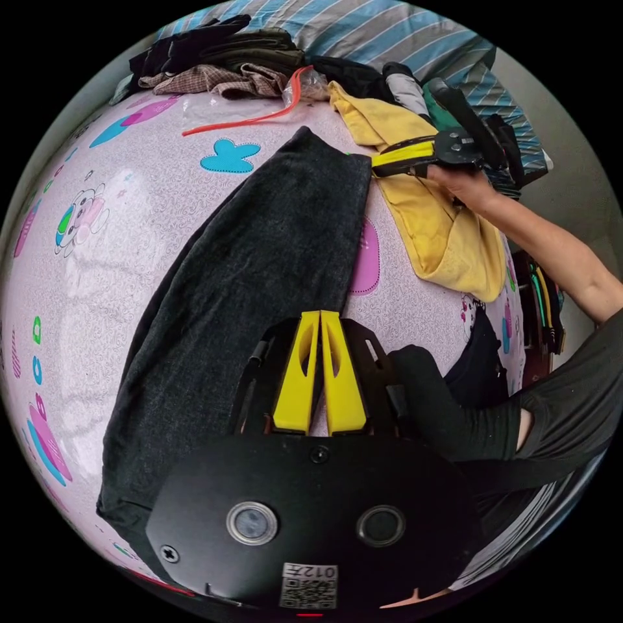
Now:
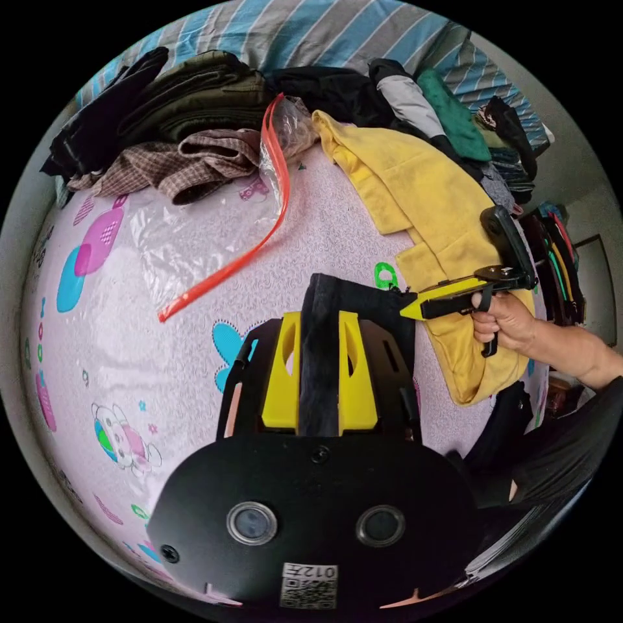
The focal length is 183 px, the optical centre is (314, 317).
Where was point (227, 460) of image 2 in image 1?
on the gripper
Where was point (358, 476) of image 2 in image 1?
on the gripper
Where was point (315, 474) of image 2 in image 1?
on the gripper
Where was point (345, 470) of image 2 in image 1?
on the gripper
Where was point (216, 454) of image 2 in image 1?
on the gripper
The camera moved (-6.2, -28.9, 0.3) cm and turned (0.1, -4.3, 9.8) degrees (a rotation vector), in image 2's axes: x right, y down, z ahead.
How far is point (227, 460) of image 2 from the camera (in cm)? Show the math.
In image 1: it moves with the camera, so can't triangulate
Depth ≈ 4.3 cm
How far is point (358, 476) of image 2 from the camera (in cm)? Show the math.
In image 1: it moves with the camera, so can't triangulate
Depth ≈ 4.1 cm
